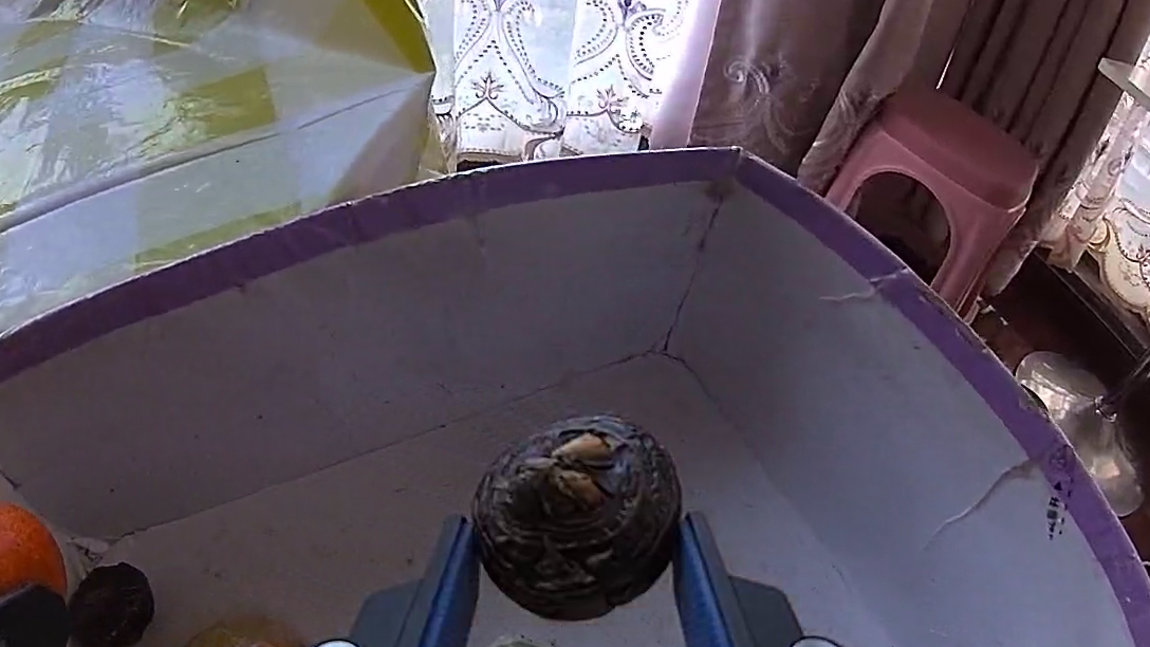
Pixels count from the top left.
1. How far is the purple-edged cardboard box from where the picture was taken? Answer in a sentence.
Its depth is about 21.1 cm.
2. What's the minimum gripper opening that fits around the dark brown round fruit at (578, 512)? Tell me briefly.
About 3.7 cm.
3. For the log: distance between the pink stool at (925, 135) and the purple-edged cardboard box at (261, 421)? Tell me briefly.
Around 94.5 cm.
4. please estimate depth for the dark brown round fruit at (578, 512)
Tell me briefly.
Around 10.9 cm.
